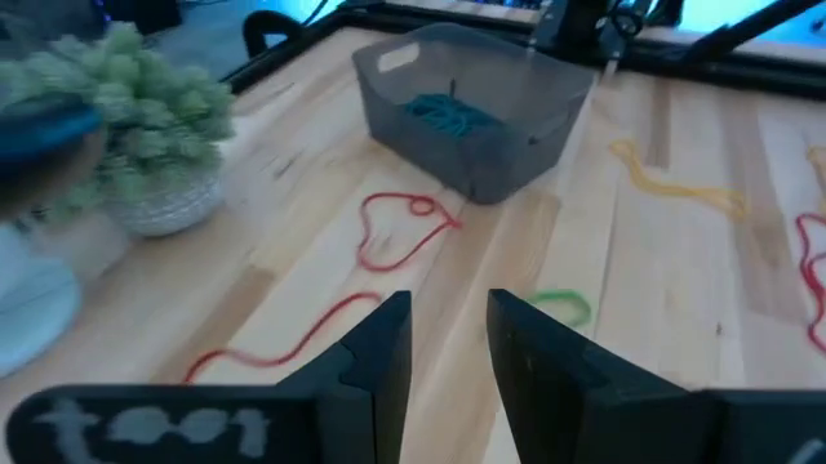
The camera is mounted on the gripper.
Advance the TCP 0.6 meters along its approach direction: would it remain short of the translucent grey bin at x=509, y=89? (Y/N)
N.

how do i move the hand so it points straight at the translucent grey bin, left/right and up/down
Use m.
0.086 meters right / 0.051 meters up.

